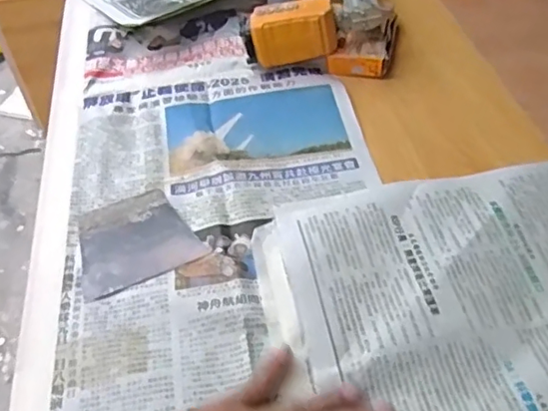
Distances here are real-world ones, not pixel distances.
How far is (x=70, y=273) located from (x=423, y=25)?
1.824ft

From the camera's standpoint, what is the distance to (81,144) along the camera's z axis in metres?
0.614

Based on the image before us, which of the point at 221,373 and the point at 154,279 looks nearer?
the point at 221,373

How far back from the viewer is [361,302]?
46.7 centimetres

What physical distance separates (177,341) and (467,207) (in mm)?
282

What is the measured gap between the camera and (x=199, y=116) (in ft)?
2.088

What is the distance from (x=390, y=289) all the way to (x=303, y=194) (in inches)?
5.32

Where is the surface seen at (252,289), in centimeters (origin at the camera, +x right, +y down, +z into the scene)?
(-1.8, 7.1, 48.3)

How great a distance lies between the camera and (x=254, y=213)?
541 mm

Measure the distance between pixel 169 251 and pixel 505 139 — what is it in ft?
1.153

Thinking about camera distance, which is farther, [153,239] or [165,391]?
[153,239]

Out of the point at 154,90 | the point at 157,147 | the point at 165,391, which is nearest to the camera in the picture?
the point at 165,391

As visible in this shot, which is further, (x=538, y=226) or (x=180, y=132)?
(x=180, y=132)

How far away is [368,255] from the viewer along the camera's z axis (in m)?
0.495

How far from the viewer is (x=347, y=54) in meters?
0.672

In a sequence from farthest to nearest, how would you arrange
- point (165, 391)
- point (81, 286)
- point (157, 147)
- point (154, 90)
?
point (154, 90), point (157, 147), point (81, 286), point (165, 391)

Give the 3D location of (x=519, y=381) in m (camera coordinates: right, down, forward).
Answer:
(0.180, 0.129, 0.422)

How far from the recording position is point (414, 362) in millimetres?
434

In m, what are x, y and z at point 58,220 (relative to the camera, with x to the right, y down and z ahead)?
(-0.207, 0.015, 0.554)

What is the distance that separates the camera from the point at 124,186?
57.8cm

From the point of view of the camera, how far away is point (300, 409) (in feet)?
1.324

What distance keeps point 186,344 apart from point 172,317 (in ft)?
0.090

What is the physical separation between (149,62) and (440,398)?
522mm
